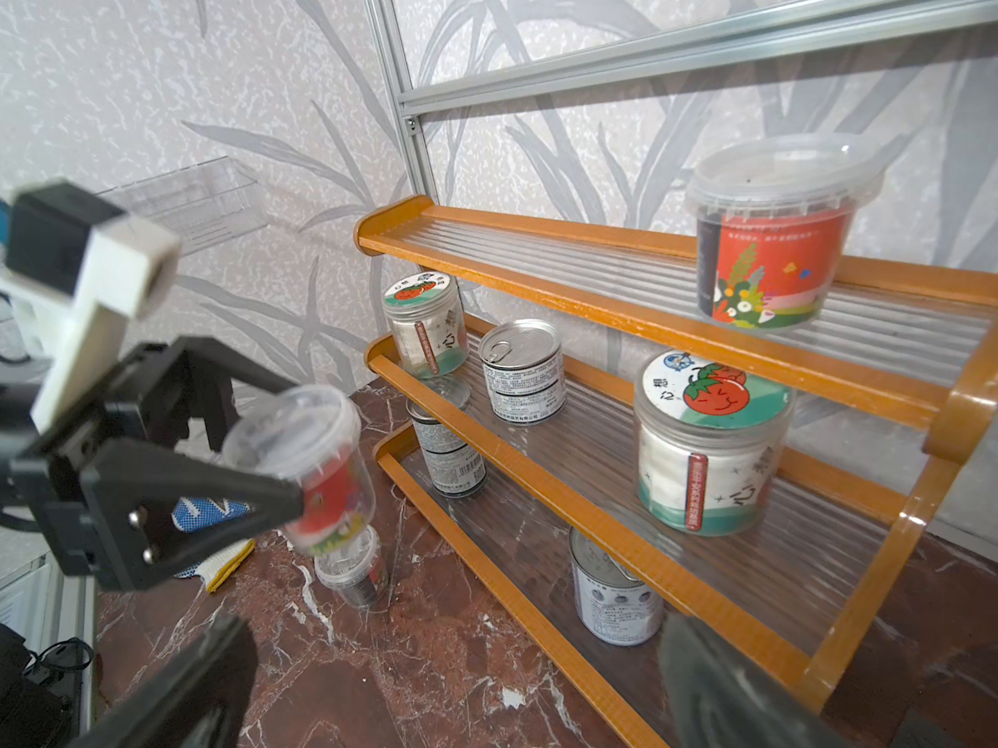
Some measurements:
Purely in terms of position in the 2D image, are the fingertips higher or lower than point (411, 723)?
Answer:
Higher.
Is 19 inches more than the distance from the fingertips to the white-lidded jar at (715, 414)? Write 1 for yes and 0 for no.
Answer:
1
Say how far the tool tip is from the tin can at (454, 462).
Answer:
40.5 centimetres.
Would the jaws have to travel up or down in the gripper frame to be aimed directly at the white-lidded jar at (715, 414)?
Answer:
Down.
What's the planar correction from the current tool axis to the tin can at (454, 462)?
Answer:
Left by 0.5 centimetres, down by 20.8 centimetres.
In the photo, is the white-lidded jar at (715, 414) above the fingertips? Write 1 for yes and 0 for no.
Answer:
1.
